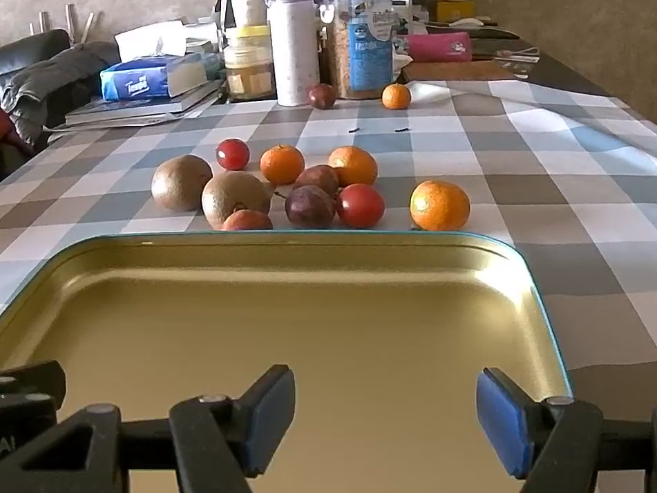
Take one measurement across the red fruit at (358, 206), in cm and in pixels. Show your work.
Actual size ≈ 3.6 cm
Opposite edges: (337, 206), (385, 206)
Size in pixels = 385 − 337 = 48 px
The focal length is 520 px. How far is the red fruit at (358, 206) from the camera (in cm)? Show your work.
Distance = focal length × actual size / size in pixels = 520 × 3.6 / 48 = 39.0 cm
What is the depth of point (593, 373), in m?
0.257
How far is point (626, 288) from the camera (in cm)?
32.1
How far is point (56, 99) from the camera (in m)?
0.882
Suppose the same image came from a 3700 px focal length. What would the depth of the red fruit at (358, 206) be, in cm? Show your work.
Distance = focal length × actual size / size in pixels = 3700 × 3.6 / 48 = 277.5 cm
